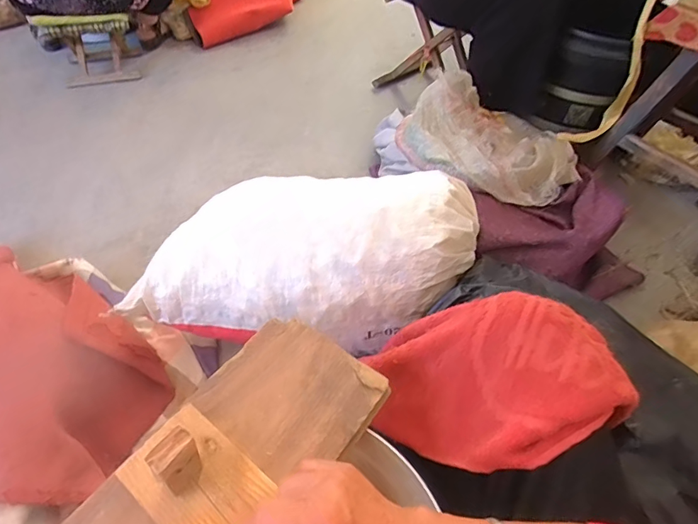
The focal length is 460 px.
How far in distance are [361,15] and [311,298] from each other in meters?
1.563

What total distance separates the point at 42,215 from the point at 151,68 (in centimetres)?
71.9

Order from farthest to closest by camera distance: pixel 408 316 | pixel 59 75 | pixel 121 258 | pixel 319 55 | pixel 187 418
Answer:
pixel 319 55, pixel 59 75, pixel 121 258, pixel 408 316, pixel 187 418

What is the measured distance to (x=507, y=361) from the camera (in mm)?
466

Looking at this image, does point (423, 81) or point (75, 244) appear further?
point (423, 81)

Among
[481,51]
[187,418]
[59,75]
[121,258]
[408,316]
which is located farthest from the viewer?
[59,75]

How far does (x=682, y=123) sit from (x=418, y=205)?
2.829 ft

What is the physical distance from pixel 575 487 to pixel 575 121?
95.1 cm

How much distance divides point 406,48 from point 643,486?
59.25 inches

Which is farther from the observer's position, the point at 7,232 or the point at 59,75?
the point at 59,75

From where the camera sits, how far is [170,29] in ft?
5.406

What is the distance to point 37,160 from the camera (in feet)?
3.818

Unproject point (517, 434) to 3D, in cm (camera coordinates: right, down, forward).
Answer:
(14.8, 15.3, 42.4)

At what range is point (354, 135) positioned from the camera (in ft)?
4.436

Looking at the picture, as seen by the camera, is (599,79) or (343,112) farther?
(343,112)

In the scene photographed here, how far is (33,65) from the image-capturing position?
147.1 centimetres

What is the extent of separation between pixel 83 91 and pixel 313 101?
0.728 m

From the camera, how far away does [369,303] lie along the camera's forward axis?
2.270ft

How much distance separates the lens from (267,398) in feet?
1.575

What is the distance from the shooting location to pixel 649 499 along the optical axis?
0.482 m

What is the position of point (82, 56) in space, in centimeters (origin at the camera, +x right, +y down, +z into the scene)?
(-87.0, -66.9, 141.8)

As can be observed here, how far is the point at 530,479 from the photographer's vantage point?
410 mm

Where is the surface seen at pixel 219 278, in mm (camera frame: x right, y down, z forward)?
(-204, 25, 705)
